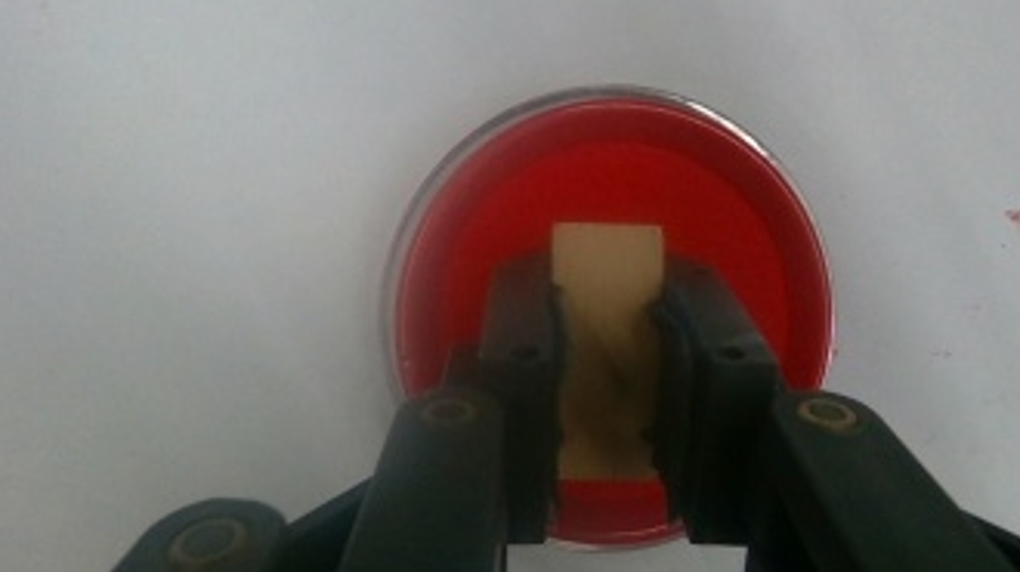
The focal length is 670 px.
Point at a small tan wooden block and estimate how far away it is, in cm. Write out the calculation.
Location: (604, 251)
Edge pixels: (607, 227), (607, 477)
Span in pixels = 477 - 227 = 250 px
Physical span ≈ 3.5 cm
Distance = focal length * physical span / span in pixels = 670 * 3.5 / 250 = 9.4 cm
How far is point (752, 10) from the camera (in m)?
0.129
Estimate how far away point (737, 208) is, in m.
0.119
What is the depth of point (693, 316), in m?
0.083
